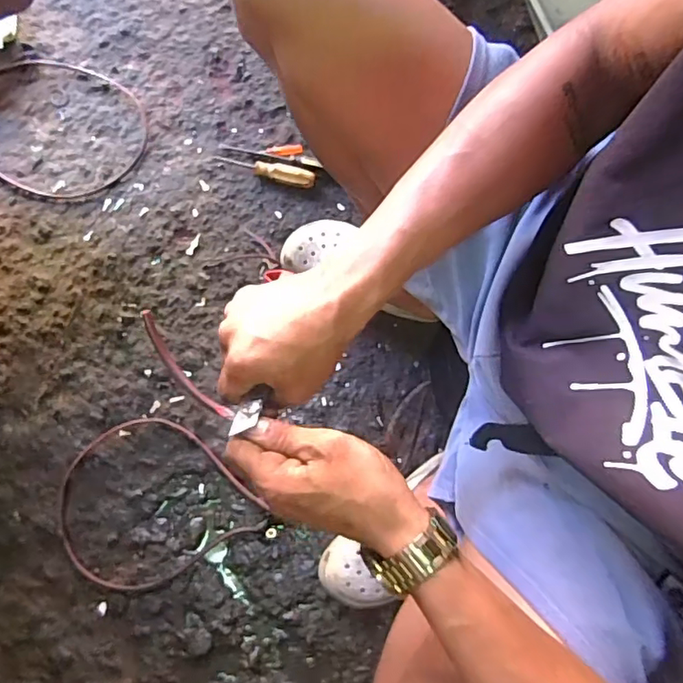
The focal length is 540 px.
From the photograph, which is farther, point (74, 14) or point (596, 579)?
point (74, 14)

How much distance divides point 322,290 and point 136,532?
557mm

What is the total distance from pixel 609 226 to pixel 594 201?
0.018 m

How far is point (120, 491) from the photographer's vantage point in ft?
2.509

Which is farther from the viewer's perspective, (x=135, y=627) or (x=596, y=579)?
(x=135, y=627)

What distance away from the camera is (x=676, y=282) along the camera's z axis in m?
0.315

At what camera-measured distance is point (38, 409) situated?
76.3 cm

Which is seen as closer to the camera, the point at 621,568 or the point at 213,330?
the point at 621,568

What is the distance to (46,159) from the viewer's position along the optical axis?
83.0 cm

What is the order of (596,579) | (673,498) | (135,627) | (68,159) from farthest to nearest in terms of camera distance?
(68,159)
(135,627)
(596,579)
(673,498)

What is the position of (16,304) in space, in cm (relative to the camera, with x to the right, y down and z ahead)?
(-48.9, -5.7, 78.1)

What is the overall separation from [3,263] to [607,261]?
81.5 cm

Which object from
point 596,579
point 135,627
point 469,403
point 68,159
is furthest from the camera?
point 68,159

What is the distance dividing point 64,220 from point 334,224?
0.420 metres

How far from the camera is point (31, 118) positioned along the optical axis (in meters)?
0.838

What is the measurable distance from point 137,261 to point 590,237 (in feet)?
2.185

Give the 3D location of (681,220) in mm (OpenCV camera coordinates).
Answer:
(181, -66, 303)

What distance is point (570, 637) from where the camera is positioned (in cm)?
40.5

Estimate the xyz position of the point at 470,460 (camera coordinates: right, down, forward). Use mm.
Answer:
(125, 116, 554)

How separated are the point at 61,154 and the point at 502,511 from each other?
818 millimetres

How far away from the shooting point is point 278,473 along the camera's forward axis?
34.7 cm

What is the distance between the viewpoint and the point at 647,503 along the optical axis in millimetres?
311

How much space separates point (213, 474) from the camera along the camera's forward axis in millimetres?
782
